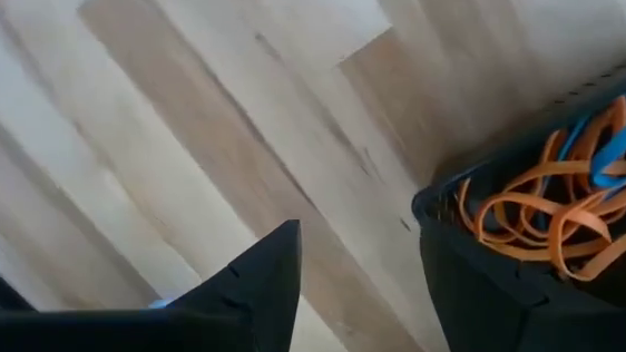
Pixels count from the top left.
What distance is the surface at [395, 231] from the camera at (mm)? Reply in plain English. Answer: From the lens, the surface at [395, 231] is about 209 millimetres away.
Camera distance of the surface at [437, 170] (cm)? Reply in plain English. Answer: The distance between the lens and the surface at [437, 170] is 19.2 centimetres.
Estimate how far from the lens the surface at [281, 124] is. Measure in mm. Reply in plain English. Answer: In camera coordinates, the surface at [281, 124] has a depth of 199 millimetres.
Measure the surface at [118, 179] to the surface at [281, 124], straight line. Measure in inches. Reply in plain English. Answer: The surface at [118, 179] and the surface at [281, 124] are 4.4 inches apart.
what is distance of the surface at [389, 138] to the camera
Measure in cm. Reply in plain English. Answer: Along the camera's viewing axis, the surface at [389, 138] is 19.1 centimetres out.
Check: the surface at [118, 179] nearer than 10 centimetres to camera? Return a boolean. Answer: false
